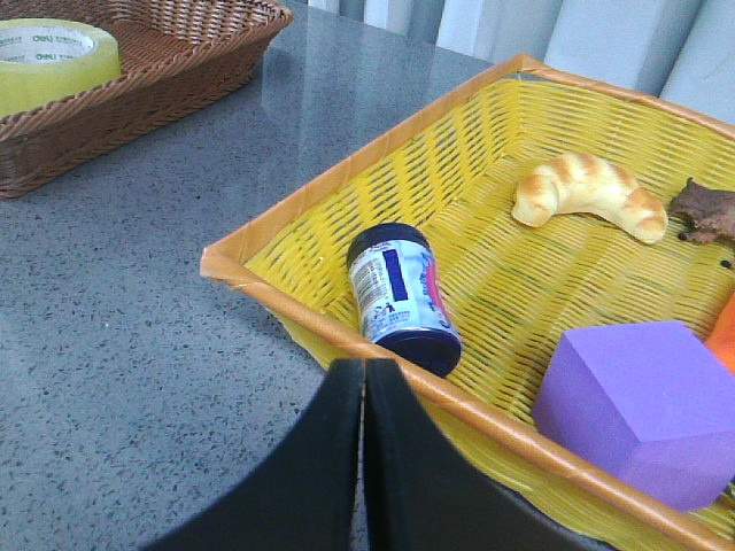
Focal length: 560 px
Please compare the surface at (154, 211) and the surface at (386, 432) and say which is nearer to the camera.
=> the surface at (386, 432)
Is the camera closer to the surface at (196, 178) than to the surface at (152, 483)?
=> no
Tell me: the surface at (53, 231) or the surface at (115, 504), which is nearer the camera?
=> the surface at (115, 504)
